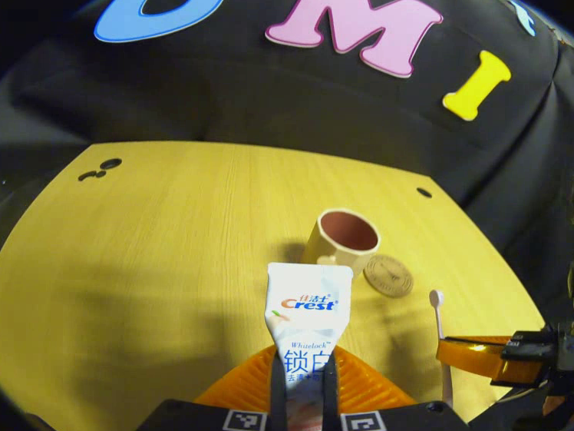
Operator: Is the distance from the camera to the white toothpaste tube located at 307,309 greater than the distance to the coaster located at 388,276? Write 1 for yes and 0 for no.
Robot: 0
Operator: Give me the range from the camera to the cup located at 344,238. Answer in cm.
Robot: The cup located at 344,238 sits about 31.0 cm away.
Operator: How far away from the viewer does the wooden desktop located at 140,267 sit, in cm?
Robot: Around 27.5 cm.
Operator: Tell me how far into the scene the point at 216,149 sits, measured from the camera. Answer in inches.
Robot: 22.6 in, roughly.
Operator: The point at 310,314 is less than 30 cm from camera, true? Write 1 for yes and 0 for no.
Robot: 1
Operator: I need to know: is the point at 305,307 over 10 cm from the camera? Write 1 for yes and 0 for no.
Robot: 1
